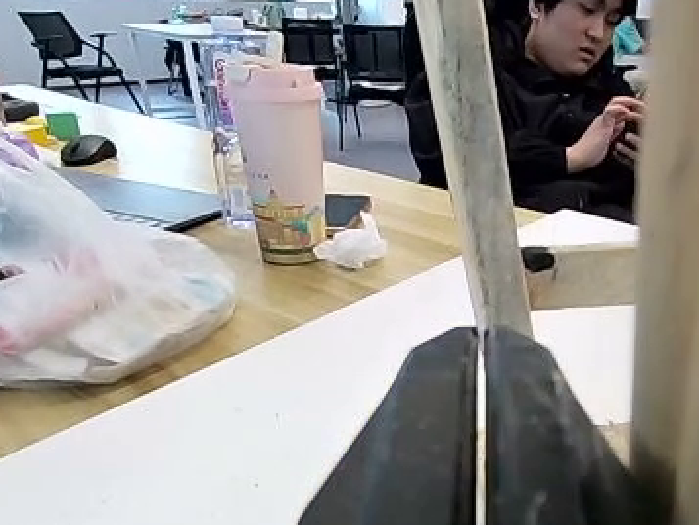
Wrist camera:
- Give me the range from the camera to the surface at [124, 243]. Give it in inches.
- The camera is 17.8 in from the surface at [124, 243].
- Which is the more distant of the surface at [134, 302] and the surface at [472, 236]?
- I'd go with the surface at [134, 302].
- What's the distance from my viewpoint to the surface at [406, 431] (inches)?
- 2.7 in from the camera.
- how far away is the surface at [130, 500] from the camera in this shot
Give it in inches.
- Somewhere near 12.3 in.
